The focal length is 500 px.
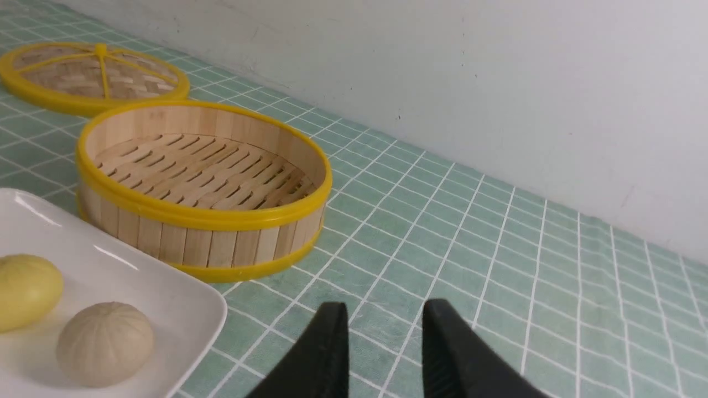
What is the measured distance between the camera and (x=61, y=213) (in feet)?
1.305

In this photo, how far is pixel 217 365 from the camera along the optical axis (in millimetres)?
343

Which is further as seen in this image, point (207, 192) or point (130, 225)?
point (207, 192)

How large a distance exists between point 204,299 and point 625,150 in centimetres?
57.8

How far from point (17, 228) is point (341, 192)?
32.0 cm

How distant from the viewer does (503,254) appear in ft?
1.875

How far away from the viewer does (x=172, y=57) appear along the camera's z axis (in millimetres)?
840

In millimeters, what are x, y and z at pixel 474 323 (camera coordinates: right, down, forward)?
(99, 104, 453)

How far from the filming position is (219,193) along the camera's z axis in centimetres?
47.6

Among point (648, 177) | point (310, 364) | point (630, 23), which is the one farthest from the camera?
point (648, 177)

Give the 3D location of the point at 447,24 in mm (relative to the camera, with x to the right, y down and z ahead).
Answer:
(115, -255, 695)

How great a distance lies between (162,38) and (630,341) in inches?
33.11

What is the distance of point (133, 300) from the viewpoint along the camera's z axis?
36.4cm

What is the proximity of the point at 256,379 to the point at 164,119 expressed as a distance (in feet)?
1.043

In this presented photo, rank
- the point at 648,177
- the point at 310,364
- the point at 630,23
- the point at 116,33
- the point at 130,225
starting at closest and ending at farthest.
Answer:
the point at 310,364
the point at 130,225
the point at 630,23
the point at 648,177
the point at 116,33

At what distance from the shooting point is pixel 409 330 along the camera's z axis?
1.387ft

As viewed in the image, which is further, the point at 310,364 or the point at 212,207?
the point at 212,207

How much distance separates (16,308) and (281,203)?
0.783ft

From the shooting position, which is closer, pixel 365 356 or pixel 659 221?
pixel 365 356

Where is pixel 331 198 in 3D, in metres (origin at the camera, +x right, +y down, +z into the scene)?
(-0.039, -0.011, 0.578)

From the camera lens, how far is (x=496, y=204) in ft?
2.225

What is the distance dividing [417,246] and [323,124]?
0.302 metres

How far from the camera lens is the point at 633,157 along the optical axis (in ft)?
2.216
